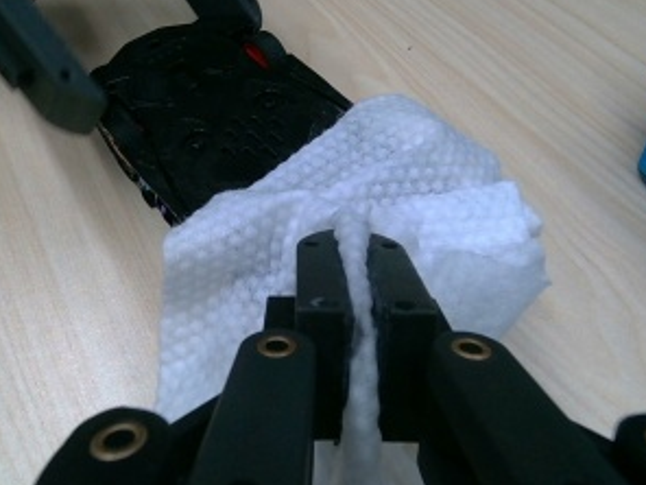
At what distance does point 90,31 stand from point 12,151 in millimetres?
80

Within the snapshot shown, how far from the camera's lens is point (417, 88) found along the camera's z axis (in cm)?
20.7

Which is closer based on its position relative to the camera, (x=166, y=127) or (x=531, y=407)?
(x=531, y=407)

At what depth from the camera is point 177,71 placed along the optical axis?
0.515 feet

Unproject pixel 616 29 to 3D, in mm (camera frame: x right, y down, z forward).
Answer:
(143, -104, 237)

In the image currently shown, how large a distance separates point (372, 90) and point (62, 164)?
0.425ft

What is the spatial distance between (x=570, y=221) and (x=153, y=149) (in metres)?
0.143

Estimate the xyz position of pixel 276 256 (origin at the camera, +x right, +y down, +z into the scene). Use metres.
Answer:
(-0.011, 0.003, 0.111)

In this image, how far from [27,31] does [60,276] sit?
74 mm

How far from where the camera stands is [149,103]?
0.488 feet

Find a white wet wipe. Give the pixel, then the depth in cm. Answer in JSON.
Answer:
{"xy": [383, 180], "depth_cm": 11.8}

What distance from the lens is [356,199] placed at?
0.378 ft

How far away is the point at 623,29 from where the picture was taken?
0.237 m

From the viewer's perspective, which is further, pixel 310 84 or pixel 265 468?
pixel 310 84

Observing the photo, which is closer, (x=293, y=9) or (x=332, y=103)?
(x=332, y=103)

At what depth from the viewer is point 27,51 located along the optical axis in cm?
12.0

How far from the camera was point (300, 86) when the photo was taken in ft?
0.528

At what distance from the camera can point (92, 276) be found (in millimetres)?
151
